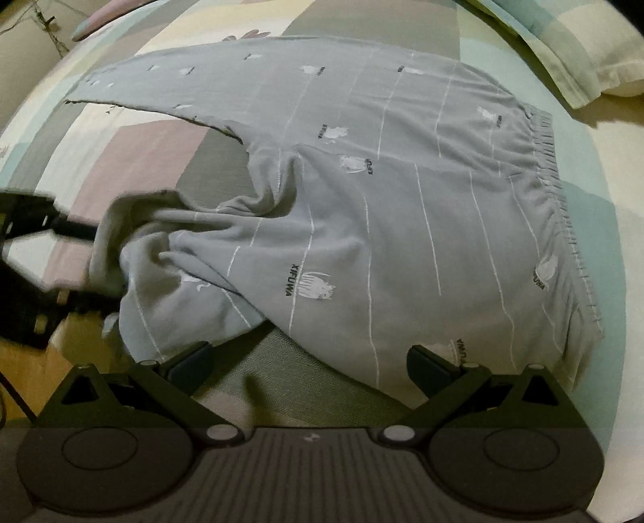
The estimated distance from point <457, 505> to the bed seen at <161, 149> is 33.6 cm.
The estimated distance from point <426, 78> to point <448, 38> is 12.9 cm.
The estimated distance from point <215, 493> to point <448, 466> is 4.2 cm.
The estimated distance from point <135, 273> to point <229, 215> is 7.6 cm.
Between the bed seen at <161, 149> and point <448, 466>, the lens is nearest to point <448, 466>.
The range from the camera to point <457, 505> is 3.4 cm.
